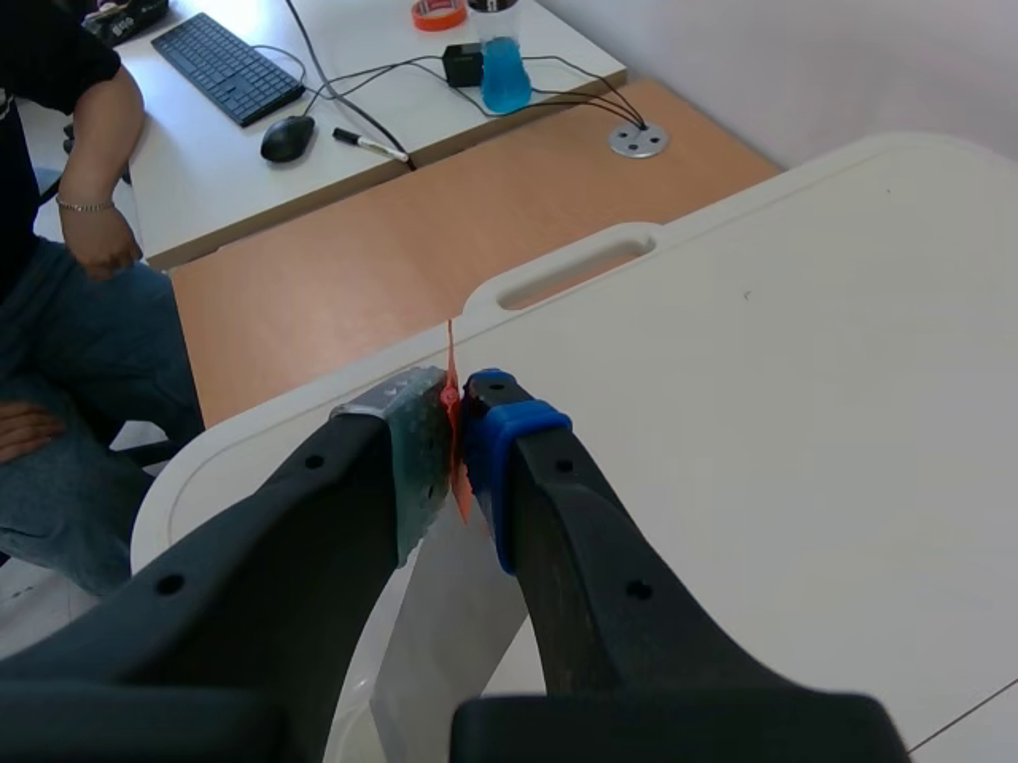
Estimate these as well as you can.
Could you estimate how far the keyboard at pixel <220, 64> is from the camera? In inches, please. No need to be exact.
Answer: 39 in from the camera.
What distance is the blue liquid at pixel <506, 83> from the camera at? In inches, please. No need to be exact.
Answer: Its depth is about 32 in.
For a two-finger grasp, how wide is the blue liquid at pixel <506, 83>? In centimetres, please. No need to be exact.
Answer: My estimate is 6 cm.
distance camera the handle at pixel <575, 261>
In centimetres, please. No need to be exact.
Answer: About 38 cm.
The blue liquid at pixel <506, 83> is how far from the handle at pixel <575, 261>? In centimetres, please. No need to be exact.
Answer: They're about 55 cm apart.
